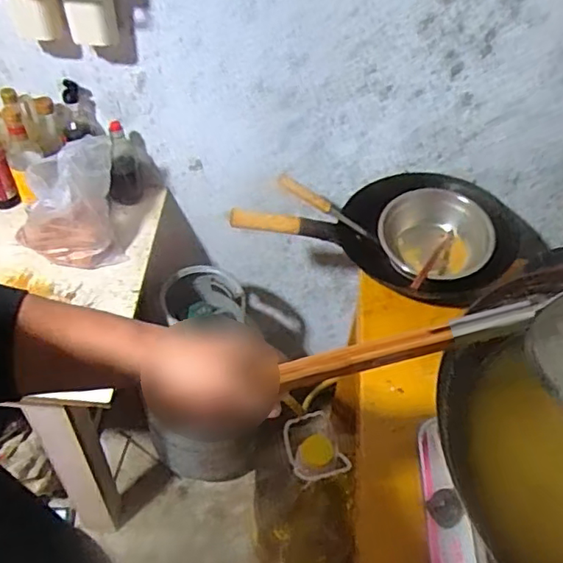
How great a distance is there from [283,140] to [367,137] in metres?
0.17

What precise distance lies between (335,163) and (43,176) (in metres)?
0.59

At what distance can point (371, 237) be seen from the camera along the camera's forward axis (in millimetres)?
1148

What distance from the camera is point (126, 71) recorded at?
3.743ft

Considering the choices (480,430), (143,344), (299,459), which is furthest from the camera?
(299,459)

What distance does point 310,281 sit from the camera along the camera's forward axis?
155.4 cm

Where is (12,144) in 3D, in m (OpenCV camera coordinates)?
(-0.538, -0.273, 1.156)

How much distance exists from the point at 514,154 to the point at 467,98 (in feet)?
0.57

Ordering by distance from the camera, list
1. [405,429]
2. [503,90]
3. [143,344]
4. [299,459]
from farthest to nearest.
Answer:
[299,459], [503,90], [405,429], [143,344]

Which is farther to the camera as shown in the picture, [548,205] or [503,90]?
[548,205]

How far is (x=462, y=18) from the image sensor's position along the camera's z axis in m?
0.99

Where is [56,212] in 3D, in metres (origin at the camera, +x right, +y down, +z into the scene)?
(-0.408, -0.125, 1.048)

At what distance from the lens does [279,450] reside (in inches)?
58.50

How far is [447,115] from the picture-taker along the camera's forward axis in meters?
1.14

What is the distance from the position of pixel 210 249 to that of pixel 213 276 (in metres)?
0.15

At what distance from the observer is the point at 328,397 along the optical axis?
5.380 ft

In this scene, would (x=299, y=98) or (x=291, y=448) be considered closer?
(x=299, y=98)

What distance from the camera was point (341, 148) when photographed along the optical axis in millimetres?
1215

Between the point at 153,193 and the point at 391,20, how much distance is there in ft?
2.00

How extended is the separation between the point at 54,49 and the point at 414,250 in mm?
806

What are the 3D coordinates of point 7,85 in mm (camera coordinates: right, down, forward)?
(-556, -397, 1176)

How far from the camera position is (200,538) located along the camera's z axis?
161.4cm

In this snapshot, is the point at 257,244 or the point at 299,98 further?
the point at 257,244
